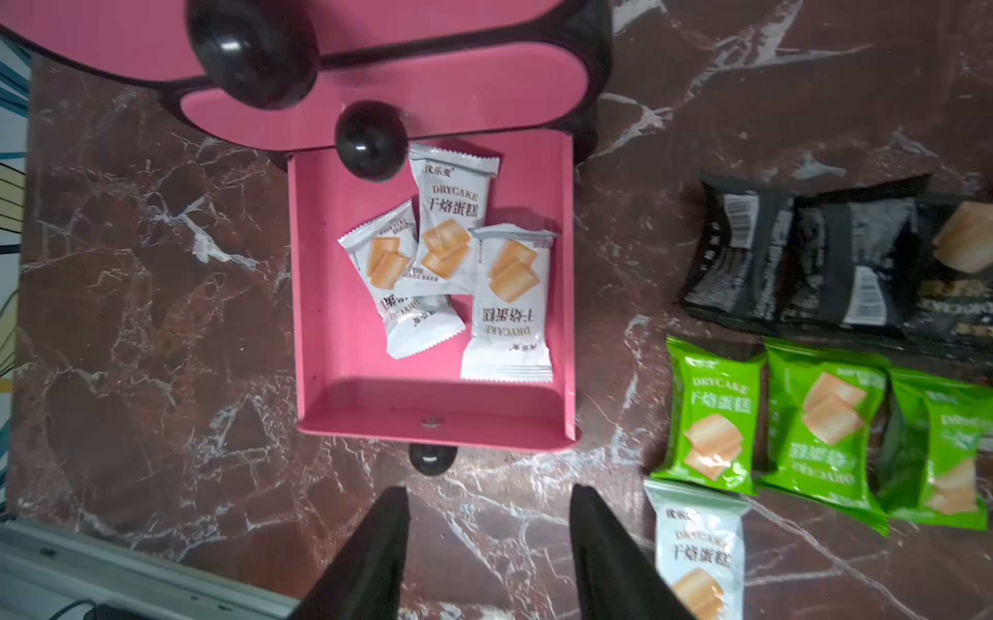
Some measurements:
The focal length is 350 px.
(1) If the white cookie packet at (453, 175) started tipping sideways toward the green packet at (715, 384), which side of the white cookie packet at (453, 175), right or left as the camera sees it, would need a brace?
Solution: right
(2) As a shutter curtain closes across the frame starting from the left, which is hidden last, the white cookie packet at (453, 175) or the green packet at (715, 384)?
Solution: the green packet
